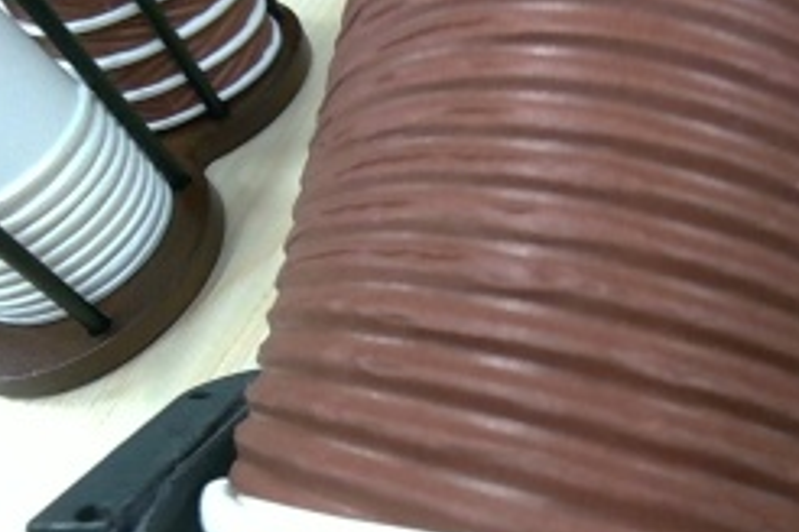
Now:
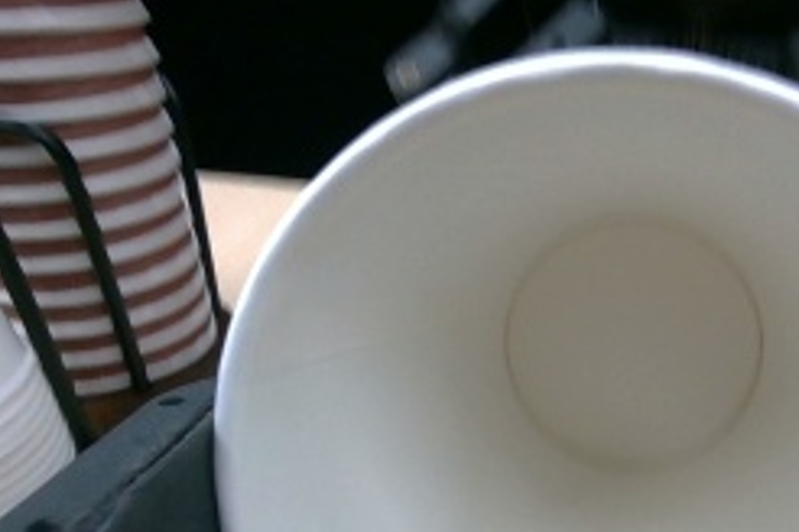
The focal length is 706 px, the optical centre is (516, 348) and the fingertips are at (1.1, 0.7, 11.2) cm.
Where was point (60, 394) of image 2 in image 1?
[131, 128]
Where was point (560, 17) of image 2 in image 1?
out of view
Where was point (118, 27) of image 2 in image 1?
out of view
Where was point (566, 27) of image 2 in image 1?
out of view
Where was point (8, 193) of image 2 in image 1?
out of view
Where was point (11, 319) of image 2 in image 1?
[51, 54]
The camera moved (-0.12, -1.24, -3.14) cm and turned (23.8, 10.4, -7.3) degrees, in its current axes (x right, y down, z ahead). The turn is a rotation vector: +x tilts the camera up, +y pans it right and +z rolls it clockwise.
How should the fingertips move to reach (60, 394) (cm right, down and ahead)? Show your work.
In image 1: (131, 128)
Lens distortion: small
Corrected for the turn = (131, 128) rotated by (-23.8, -10.4, 7.3) degrees = (-11, 362)
Shift in x = -11 − 60 = -71 px
Pixels from centre = -11 − 516 = -527 px
Depth = (focal length × move right − pixels from centre × move ahead) ÷ shift = (706 × (-0.12) − (-527) × (-3.14)) ÷ (-71) = (-84.72 − 1654.78) ÷ (-71) = -1739.5 ÷ (-71) = 24.5 cm
Right of the camera = (x − centre x) × depth ÷ focal length = (60 − 516) × 24.5 ÷ 706 = -15.8 cm
Down from the camera = (y − centre y) × depth ÷ focal length = (394 − 348) × 24.5 ÷ 706 = 1.6 cm
Offset = (right, down, depth) − fingertips = (-15.8, 1.6, 24.5) − (1.1, 0.7, 11.2) = (-16.9, 0.9, 13.3) cm
Is that point where the fingertips would close? no
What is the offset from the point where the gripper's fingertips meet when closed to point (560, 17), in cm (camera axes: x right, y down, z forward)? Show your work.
In image 1: out of view, so can't triangulate
Depth by eye ≈ 15.5 cm
Right of the camera = (x − centre x) × depth ÷ focal length = (560 − 516) × 15.5 ÷ 706 = 1.0 cm
Down from the camera = (y − centre y) × depth ÷ focal length = (17 − 348) × 15.5 ÷ 706 = -7.3 cm
Offset = (right, down, depth) − fingertips = (1.0, -7.3, 15.5) − (1.1, 0.7, 11.2) = (-0.1, -8.0, 4.3) cm
Is that point where the fingertips would close? no
